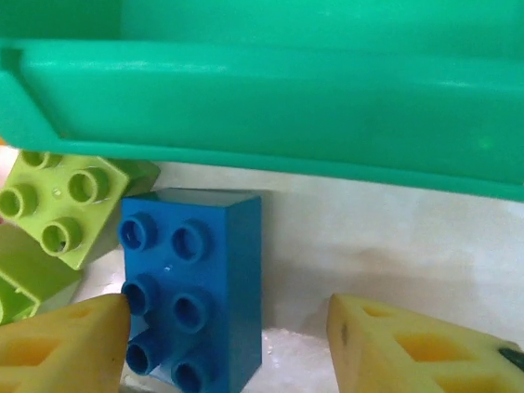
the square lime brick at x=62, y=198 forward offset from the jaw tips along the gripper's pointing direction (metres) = 0.016
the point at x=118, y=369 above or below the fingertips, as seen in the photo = below
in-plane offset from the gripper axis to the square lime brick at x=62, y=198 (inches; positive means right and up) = -1.7, 1.0
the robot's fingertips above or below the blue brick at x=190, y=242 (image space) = below
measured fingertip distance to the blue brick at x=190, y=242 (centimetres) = 2.2
